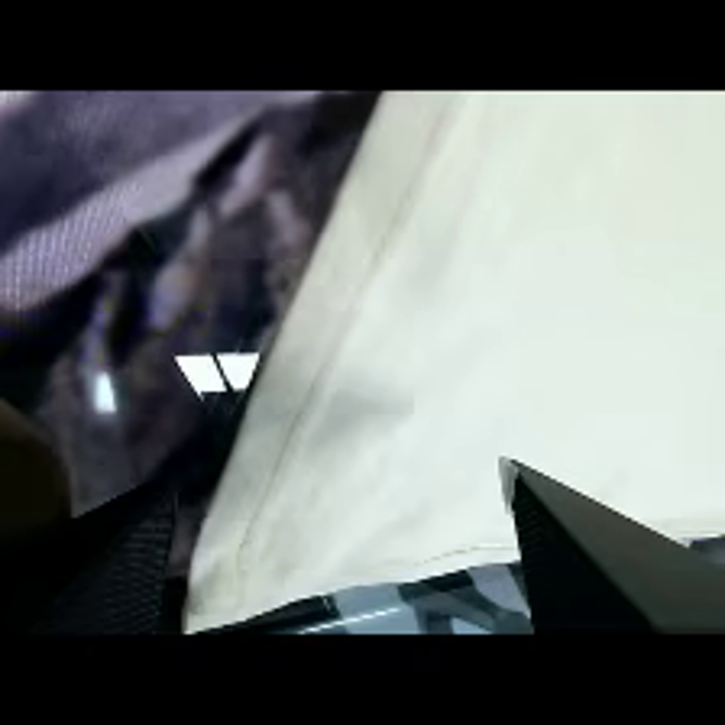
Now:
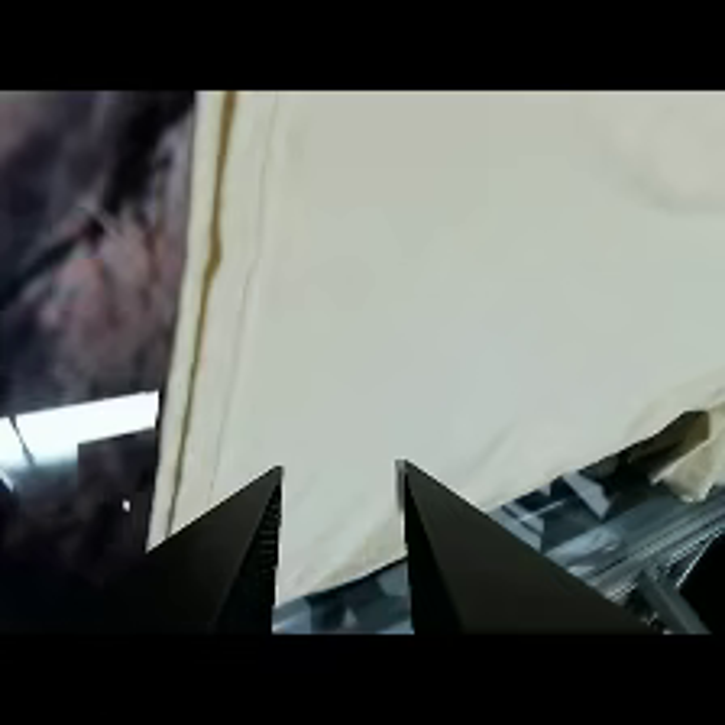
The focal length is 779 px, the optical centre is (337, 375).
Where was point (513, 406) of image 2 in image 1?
out of view
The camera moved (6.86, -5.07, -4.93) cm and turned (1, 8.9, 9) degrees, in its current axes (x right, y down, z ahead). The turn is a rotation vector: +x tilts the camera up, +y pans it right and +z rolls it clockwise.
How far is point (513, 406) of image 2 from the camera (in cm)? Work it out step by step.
In image 1: out of view, so can't triangulate
Estimated depth ≈ 41.0 cm
